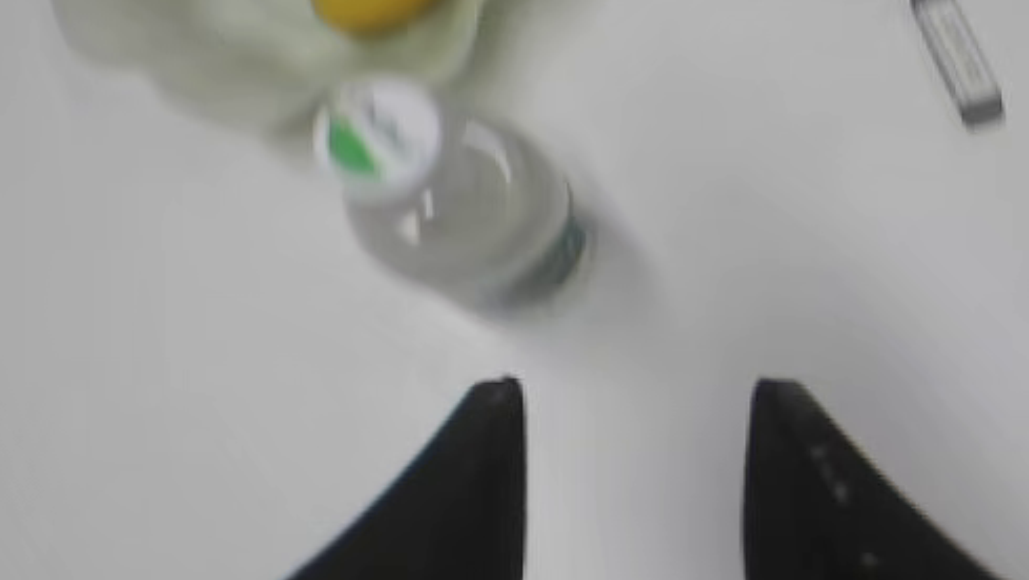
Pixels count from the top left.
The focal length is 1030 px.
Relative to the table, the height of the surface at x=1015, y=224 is 0 millimetres.
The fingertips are 261 millimetres off the table.
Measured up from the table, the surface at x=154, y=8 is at 28 millimetres.
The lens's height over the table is 386 millimetres.
